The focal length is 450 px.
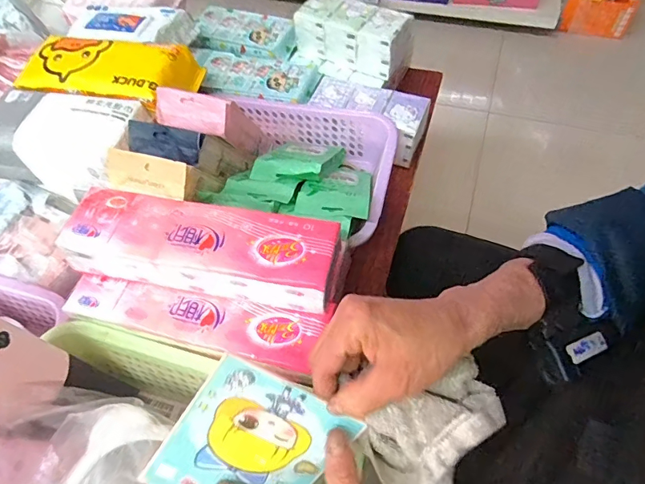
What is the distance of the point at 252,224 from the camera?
42.3 cm

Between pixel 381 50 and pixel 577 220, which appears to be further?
pixel 381 50

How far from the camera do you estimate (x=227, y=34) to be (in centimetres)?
73.8

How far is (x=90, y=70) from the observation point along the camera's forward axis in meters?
0.576

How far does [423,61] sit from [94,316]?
5.352 ft

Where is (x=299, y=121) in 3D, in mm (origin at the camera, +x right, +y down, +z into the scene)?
(-33, -173, 641)

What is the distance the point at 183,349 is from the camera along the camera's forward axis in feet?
1.422

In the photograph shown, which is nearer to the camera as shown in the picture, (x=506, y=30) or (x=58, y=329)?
(x=58, y=329)

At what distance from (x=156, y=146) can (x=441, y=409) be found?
397 mm

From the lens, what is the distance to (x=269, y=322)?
42.3cm

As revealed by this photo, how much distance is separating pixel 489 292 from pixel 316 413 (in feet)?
0.471

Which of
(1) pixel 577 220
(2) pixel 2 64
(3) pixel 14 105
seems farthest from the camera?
(2) pixel 2 64

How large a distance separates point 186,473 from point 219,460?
0.031 meters

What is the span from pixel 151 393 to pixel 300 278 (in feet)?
0.791

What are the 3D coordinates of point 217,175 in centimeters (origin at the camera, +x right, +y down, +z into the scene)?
(-12.5, -7.9, 53.2)

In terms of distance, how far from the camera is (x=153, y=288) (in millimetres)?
450

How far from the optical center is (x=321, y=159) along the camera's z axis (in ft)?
1.959

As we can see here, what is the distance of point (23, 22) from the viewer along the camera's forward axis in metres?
0.764

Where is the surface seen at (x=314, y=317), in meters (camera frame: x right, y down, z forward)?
(-0.008, 0.072, 0.423)

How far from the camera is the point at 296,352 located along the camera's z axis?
40.4cm

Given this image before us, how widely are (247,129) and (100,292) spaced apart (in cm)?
26.6

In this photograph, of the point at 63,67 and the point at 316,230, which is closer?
the point at 316,230

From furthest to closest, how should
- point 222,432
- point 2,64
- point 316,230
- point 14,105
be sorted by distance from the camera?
point 2,64 → point 14,105 → point 316,230 → point 222,432
